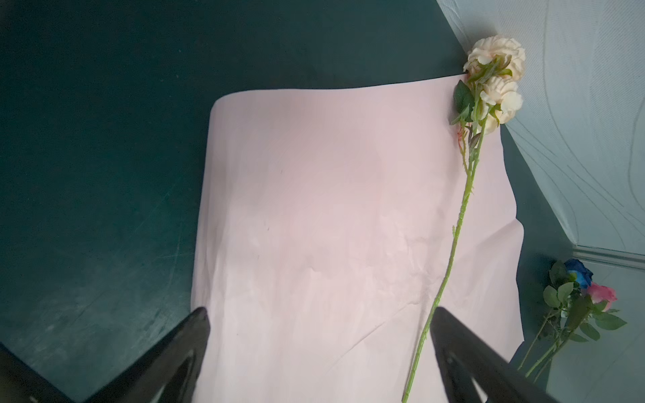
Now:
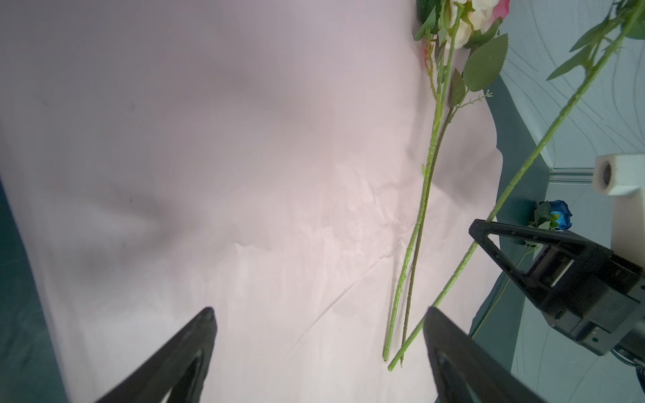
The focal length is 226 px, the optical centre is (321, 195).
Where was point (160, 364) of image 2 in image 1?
on the gripper
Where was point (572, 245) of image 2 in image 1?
moved
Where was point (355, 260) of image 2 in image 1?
[389, 300]
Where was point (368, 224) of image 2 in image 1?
[402, 270]
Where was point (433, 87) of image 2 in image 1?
[465, 164]
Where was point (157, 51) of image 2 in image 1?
[283, 131]
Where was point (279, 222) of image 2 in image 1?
[337, 257]
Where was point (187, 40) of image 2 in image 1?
[301, 124]
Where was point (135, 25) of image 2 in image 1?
[275, 115]
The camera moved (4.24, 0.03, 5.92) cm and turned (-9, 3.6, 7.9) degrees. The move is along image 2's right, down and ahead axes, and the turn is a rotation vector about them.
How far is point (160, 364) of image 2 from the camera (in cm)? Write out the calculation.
Match in image 1: it moves with the camera, so can't triangulate
Depth ≈ 6.7 cm
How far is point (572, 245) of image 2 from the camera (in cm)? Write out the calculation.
Match in image 1: it moved, so can't triangulate
Depth ≈ 19.1 cm
